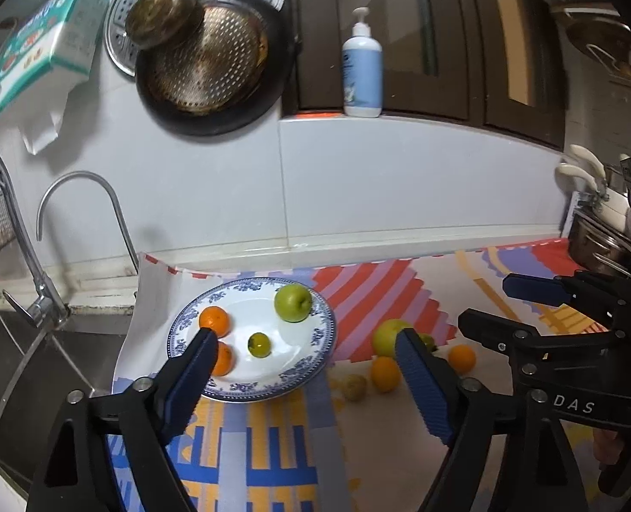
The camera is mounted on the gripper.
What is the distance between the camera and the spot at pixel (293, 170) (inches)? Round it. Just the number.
15
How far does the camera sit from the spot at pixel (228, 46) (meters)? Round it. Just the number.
0.24
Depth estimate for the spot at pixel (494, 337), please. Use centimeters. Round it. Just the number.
11
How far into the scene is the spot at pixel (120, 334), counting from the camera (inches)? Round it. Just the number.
13
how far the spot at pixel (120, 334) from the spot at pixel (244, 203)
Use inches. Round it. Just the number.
12
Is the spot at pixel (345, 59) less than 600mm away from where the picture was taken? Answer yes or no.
Yes
